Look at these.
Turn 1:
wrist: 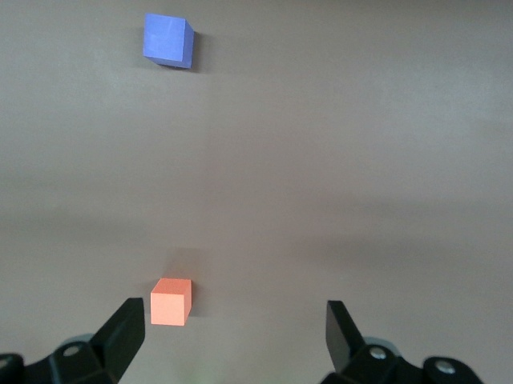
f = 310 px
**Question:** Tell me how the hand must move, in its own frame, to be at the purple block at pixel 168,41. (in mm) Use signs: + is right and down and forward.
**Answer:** (-120, -251, 328)

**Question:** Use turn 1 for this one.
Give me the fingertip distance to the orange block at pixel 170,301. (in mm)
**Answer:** 434

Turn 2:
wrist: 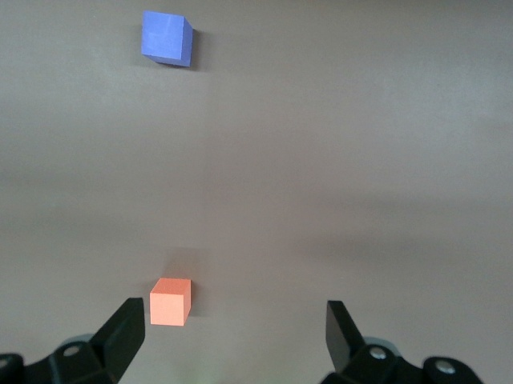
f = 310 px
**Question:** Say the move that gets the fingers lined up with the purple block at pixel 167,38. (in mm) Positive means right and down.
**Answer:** (-119, -253)

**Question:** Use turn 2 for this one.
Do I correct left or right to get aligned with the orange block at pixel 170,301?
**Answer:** left

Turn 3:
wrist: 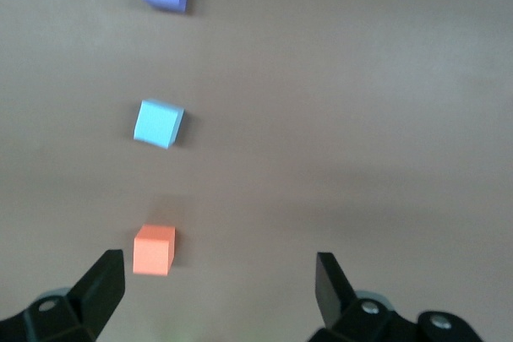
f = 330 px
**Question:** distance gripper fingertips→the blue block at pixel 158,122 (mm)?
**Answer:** 391

